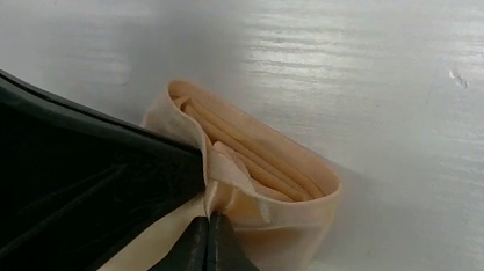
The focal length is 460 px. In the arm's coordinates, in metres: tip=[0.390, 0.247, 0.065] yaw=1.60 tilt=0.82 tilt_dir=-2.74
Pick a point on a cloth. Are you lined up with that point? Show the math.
Cloth: pixel (277, 192)
Spot straight below the gripper: (247, 205)
Offset right in the picture ≈ 0.015 m
Offset up in the picture ≈ 0.009 m
Picture right, in the arm's axes = (cos(yaw), sin(yaw)) = (cos(1.60), sin(1.60)) = (-0.029, 1.000)
Picture up, in the arm's axes = (-sin(yaw), cos(yaw)) = (-1.000, -0.029)
Move = offset right × picture right + offset up × picture up = 0.015 × (-0.029, 1.000) + 0.009 × (-1.000, -0.029) = (-0.009, 0.015) m
New position = tip + move = (0.390, 0.247) + (-0.009, 0.015) = (0.381, 0.262) m
Length of the move = √((-0.009)² + 0.015²) = 0.017 m
Lined up (within 0.02 m)? 0.017 < 0.02, so yes
